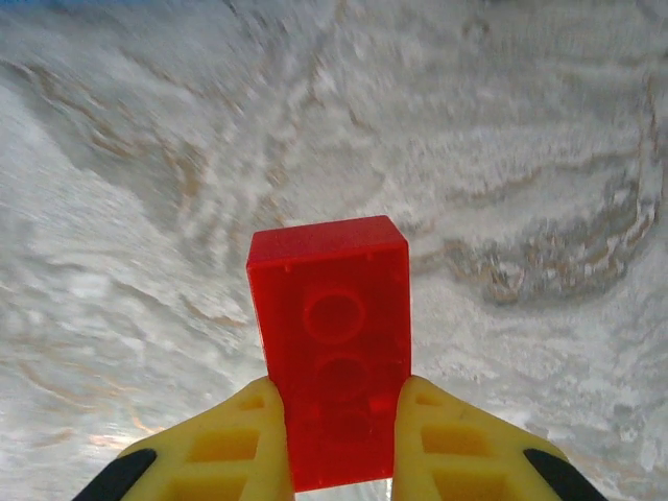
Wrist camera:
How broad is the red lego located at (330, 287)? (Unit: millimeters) about 32 mm
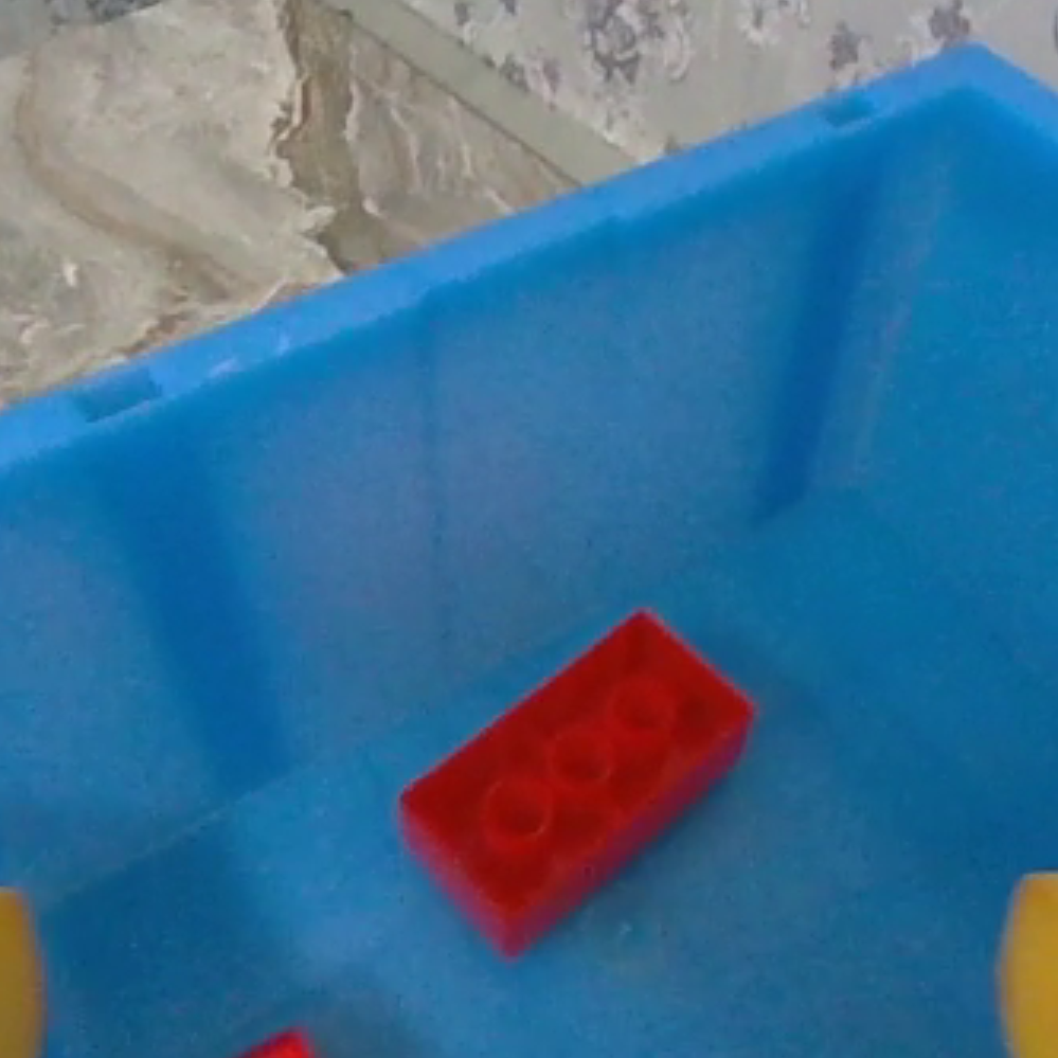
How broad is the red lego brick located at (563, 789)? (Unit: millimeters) about 36 mm
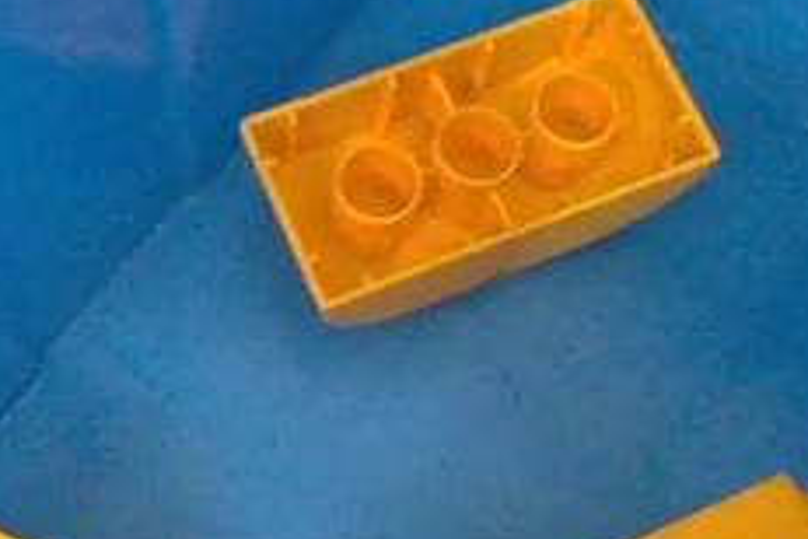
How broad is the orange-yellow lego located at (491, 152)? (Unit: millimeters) about 34 mm
